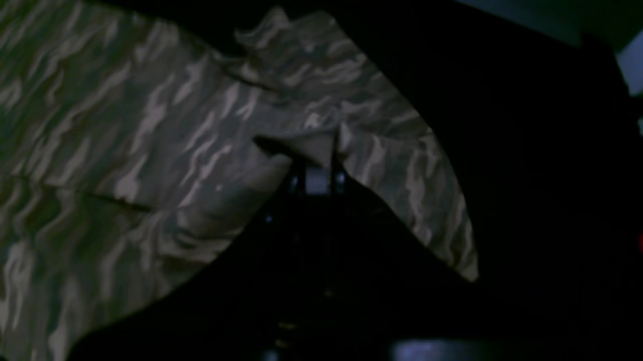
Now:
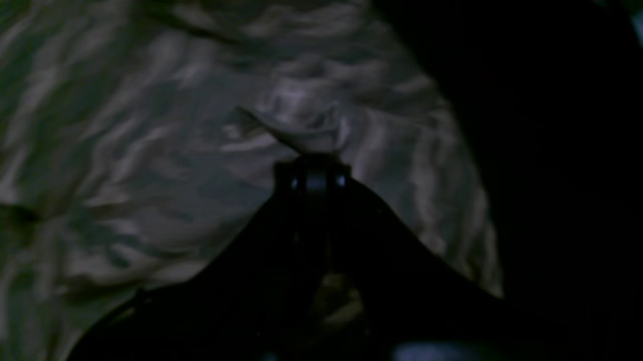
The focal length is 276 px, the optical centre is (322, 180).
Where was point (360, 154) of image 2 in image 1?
[367, 167]
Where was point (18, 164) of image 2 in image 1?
[141, 166]
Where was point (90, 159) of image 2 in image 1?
[185, 165]
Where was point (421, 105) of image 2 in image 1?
[413, 132]
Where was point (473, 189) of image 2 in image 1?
[455, 194]
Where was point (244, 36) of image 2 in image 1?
[285, 85]
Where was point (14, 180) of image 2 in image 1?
[138, 177]
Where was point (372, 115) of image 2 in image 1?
[377, 139]
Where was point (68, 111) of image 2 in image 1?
[172, 134]
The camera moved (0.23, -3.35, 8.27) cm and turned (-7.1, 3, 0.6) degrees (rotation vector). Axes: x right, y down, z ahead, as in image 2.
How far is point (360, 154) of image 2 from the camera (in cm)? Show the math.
Match in image 1: (367, 167)
Lens distortion: small
Corrected for the turn = (367, 167) rotated by (7.1, -3, -0.6) degrees = (352, 132)
Shift in y = 132 − 154 = -22 px
Pixels from centre = 132 − 180 = -48 px
Depth = (focal length × move down − pixels from centre × move ahead) ÷ shift = (276 × (-3.35) − (-48) × 8.27) ÷ (-22) = (-924.6 − (-396.96)) ÷ (-22) = -527.64 ÷ (-22) = 24.0 cm
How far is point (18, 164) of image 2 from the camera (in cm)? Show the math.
Match in image 1: (141, 166)
Lens distortion: small
Corrected for the turn = (141, 166) rotated by (7.1, -3, -0.6) degrees = (116, 132)
Shift in x = 116 − 18 = 98 px
Pixels from centre = 116 − 322 = -206 px
Depth = (focal length × move right − pixels from centre × move ahead) ÷ shift = (276 × 0.23 − (-206) × 8.27) ÷ 98 = (63.48 − (-1703.62)) ÷ 98 = 1767.1 ÷ 98 = 18.0 cm
